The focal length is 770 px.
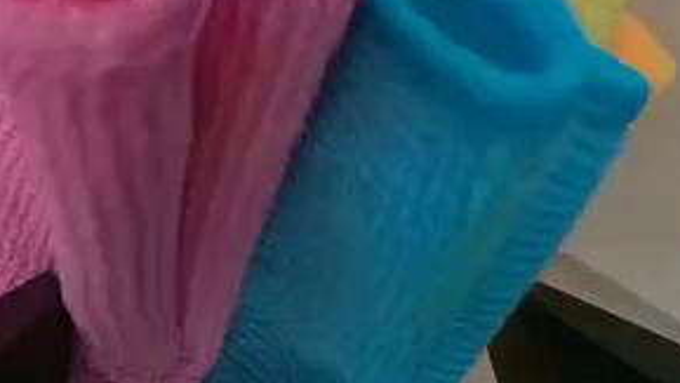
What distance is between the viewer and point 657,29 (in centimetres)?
13.9

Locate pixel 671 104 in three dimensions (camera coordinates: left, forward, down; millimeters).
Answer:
(-56, 142, -15)

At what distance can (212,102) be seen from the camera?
71mm

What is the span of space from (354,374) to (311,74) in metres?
0.036

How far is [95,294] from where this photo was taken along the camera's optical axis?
0.251 ft

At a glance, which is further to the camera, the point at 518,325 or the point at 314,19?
the point at 518,325

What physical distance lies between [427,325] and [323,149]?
2.3cm

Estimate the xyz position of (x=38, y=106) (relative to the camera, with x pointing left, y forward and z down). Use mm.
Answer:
(26, 64, -7)

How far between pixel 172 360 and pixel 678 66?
10.2cm

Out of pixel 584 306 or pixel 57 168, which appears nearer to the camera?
pixel 57 168

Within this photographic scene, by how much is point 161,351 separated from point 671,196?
0.100 m

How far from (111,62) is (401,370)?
0.049m

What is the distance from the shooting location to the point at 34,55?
2.39 inches

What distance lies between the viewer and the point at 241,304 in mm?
88

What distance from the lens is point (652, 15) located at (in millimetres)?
139

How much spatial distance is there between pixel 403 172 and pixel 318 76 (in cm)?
1.3

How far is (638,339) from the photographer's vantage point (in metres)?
0.090

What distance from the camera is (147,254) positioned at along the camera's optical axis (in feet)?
0.248

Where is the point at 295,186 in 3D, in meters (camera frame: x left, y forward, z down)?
(0.005, 0.083, -0.001)

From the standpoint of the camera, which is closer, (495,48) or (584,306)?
(495,48)

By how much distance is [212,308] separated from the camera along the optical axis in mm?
84
